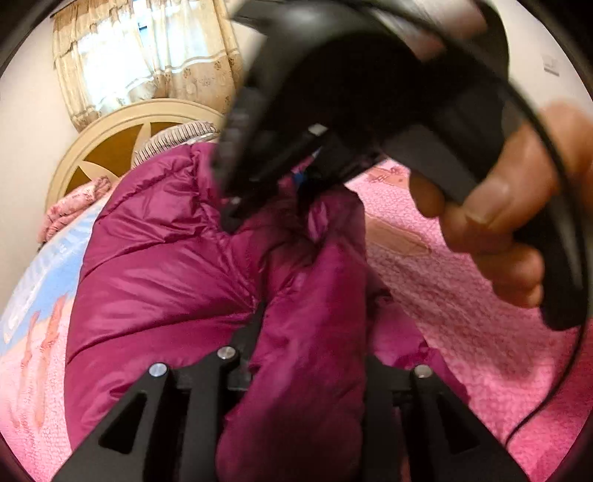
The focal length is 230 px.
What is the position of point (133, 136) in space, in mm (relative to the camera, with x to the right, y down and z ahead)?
(-1111, -819, 1176)

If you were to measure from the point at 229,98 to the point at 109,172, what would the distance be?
105.8cm

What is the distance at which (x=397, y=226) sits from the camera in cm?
19.5

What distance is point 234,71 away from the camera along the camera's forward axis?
1.29m

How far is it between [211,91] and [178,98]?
0.26 m

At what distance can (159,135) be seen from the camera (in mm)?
1161

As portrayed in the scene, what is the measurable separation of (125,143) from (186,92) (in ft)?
1.90

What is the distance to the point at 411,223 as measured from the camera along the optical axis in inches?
7.47

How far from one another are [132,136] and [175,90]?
46.5 cm

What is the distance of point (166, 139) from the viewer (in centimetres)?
114.7

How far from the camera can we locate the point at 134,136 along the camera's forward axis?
3.869 feet

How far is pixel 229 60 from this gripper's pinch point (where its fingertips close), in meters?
1.91

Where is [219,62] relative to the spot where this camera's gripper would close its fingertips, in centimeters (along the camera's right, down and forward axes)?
(-52.9, -145.4, 107.3)

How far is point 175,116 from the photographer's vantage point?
1.27 metres

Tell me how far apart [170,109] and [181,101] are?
0.10 m

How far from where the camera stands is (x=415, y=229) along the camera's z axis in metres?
0.18

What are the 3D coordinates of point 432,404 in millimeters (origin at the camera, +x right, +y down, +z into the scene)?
(48, 51, 51)

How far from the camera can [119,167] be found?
121.7cm

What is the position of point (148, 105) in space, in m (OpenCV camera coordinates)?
(-1.005, -1.035, 1.124)

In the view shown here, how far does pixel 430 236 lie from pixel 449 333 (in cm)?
9.3
